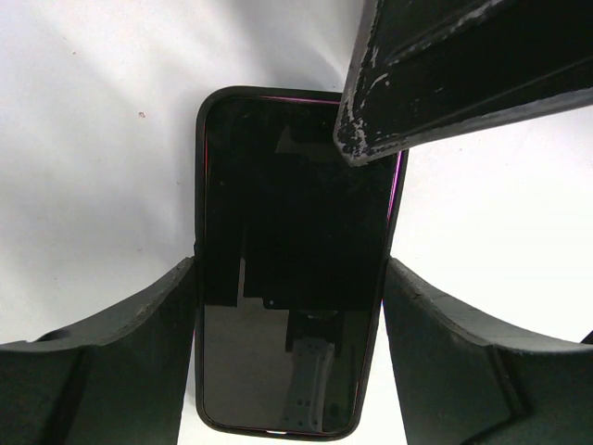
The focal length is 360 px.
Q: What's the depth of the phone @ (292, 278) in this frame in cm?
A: 13.8 cm.
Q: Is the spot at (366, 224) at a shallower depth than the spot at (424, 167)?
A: Yes.
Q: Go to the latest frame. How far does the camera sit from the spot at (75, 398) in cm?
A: 6.1 cm.
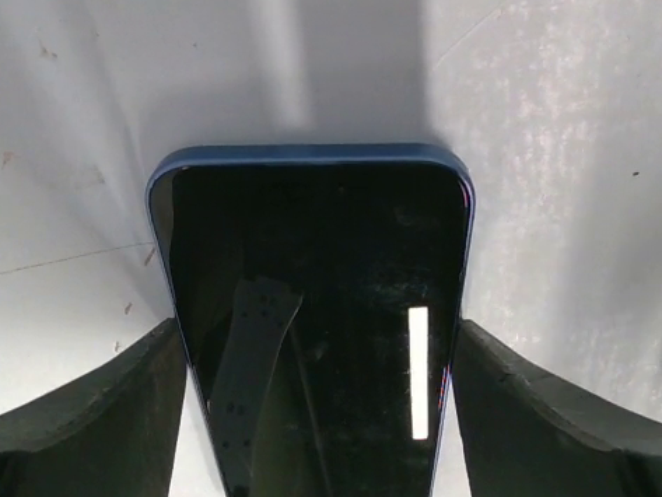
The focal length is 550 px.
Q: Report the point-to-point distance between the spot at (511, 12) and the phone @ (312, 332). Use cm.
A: 8.5 cm.
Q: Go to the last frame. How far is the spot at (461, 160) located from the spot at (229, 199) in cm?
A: 5.2 cm.
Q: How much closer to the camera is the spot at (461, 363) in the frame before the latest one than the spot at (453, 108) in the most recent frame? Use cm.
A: 3.9 cm.
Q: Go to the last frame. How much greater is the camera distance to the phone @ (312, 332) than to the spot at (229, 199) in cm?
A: 2.1 cm.
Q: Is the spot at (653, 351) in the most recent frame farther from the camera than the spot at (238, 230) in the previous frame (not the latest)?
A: Yes.
